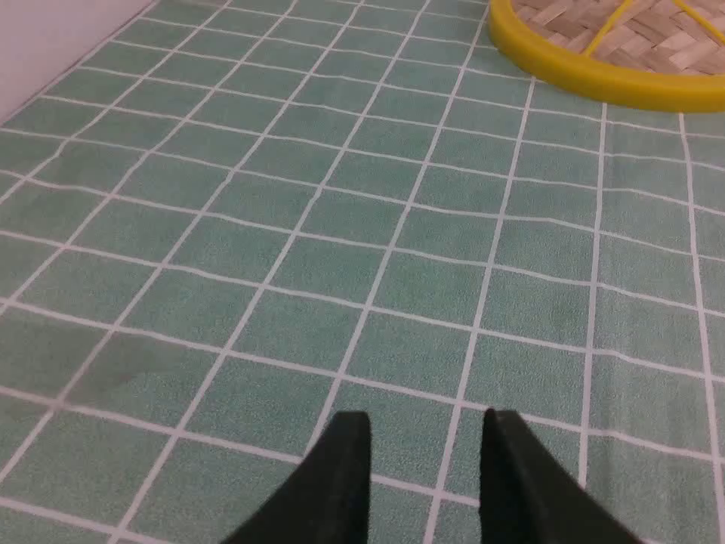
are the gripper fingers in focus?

no, the dark fingers at the bottom are blurry, while the cloth behind them looks sharper.

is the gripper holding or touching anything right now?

no, nothing

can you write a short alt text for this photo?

an open gripper over a green cloth with a white grid pattern, with part of a yellow-rimmed woven item at the top right.

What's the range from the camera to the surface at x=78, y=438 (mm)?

241 millimeters

